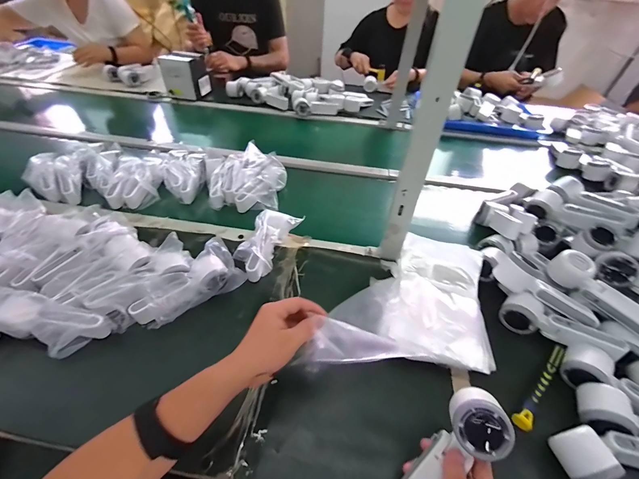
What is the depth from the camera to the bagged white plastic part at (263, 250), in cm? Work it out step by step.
Edges: (288, 214), (247, 279)
Actual size across the view: about 15.9 cm
Apparent size = sqrt((288 - 247)^2 + (279 - 214)^2) = 77 px
Focal length: about 300 px
Depth = focal length * actual size / apparent size = 300 * 15.9 / 77 = 61.9 cm
